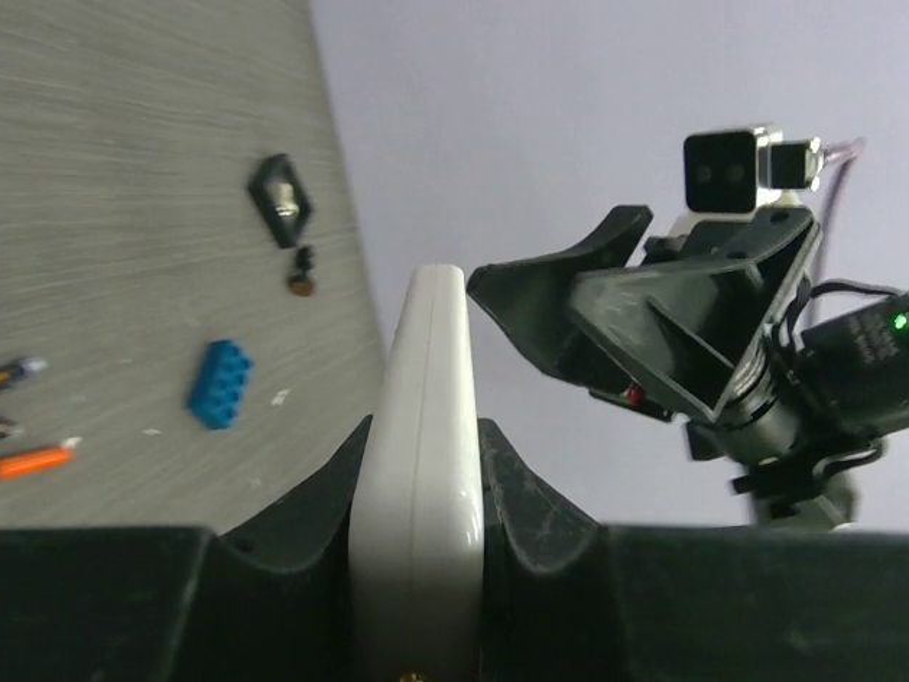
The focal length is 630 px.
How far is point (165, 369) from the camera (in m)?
0.442
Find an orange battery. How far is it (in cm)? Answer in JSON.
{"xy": [15, 465], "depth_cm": 31.5}
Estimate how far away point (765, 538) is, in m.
0.035
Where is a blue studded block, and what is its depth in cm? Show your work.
Position in the image: (220, 383)
Edge pixels: (206, 426), (234, 342)
Apparent size = sqrt((234 - 206)^2 + (426 - 342)^2) = 89 px
Physical size ≈ 7.0 cm
Depth = focal length * physical size / apparent size = 630 * 7.0 / 89 = 49.6 cm
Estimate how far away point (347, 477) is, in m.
0.101
